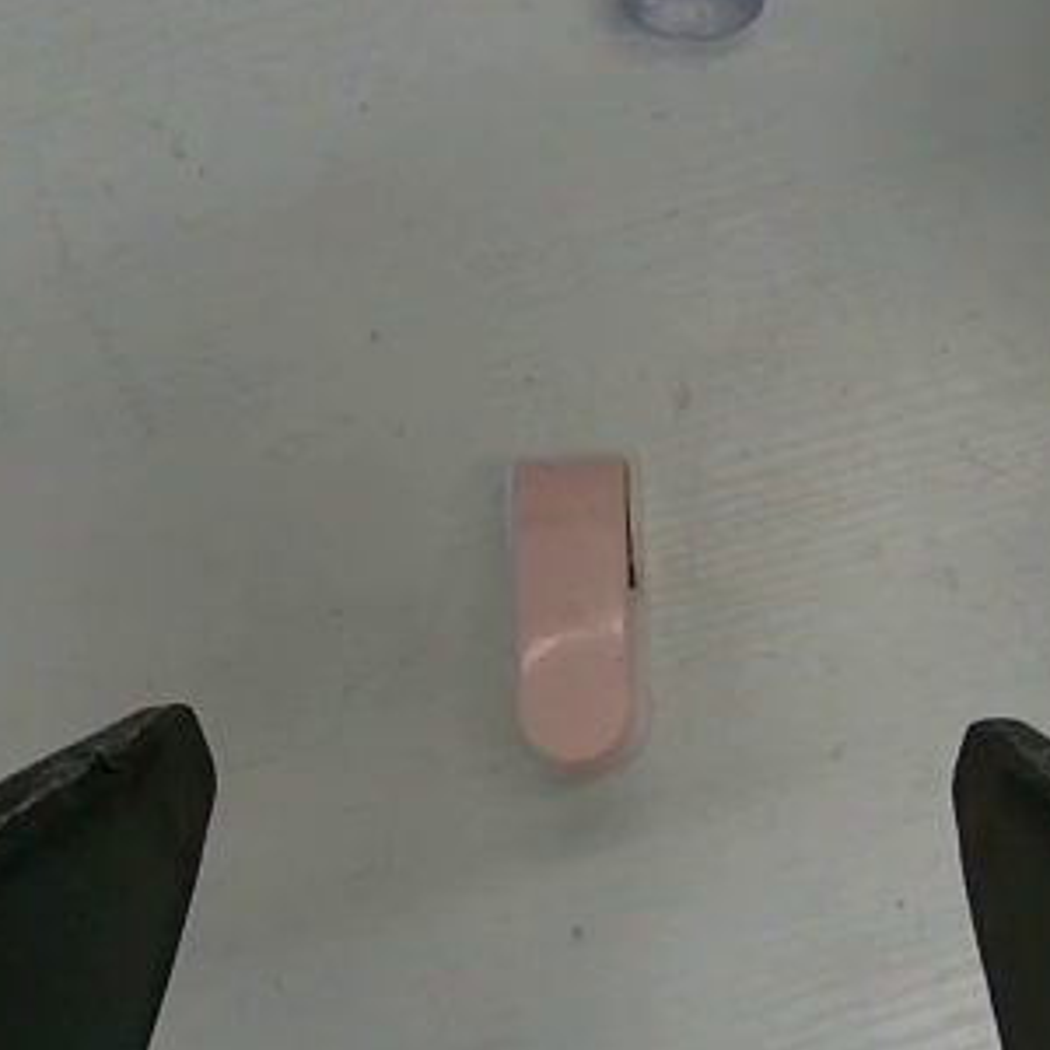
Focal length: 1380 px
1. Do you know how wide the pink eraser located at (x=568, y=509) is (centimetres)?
2.2 cm
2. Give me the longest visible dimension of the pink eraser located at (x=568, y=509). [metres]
0.062 m
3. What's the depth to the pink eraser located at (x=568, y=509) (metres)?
0.270 m
